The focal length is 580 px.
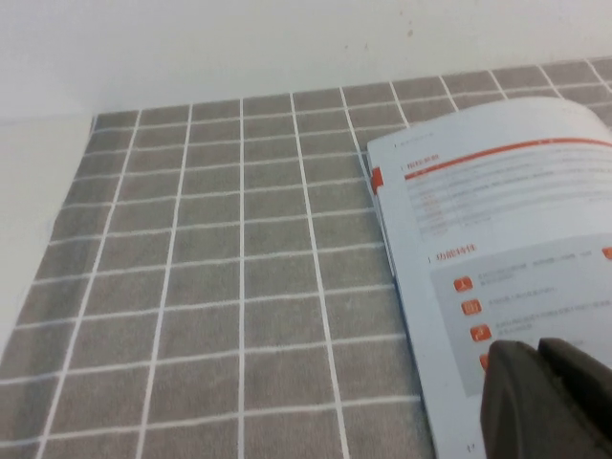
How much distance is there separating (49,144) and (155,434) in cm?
35.3

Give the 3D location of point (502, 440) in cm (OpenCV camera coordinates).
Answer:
(3.4, 3.5, 10.0)

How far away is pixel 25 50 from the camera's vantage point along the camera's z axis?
1.784 feet

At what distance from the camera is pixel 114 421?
0.303 m

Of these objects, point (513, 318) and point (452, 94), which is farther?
point (452, 94)

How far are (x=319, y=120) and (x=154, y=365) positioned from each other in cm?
30.5

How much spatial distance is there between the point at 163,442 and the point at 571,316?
0.224m

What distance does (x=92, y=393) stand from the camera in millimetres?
318

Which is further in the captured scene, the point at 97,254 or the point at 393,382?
the point at 97,254

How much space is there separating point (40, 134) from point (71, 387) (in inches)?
12.92

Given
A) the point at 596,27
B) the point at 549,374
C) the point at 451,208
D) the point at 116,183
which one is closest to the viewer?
the point at 549,374

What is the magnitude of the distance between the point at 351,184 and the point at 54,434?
0.275m

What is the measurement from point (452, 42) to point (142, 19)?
30.4cm

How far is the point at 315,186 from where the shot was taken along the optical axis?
463 mm

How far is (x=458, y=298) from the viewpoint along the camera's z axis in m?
0.343

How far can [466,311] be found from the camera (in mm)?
335

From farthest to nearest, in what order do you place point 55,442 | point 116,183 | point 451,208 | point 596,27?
point 596,27 > point 116,183 > point 451,208 > point 55,442

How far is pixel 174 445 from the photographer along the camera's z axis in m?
0.290

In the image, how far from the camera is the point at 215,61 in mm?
573

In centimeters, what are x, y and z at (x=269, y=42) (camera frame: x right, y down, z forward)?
(-3.2, -19.1, 56.7)

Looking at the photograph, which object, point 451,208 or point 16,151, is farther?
point 16,151

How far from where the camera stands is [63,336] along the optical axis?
35.3cm

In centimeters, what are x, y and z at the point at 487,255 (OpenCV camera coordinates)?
(11.3, 1.1, 35.5)
